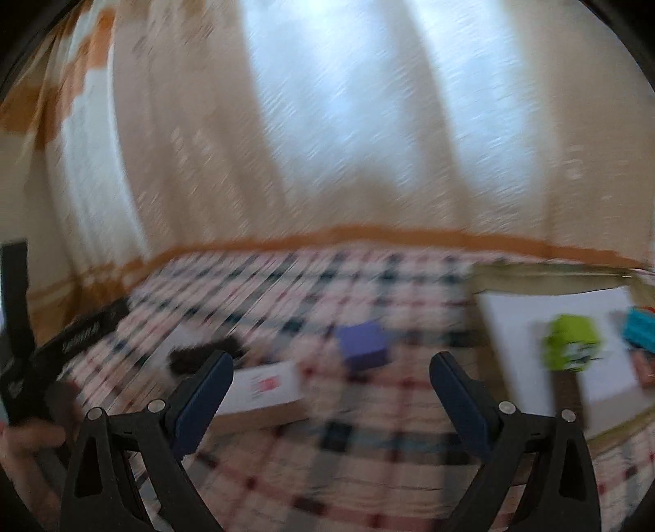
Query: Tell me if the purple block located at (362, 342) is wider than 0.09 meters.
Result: No
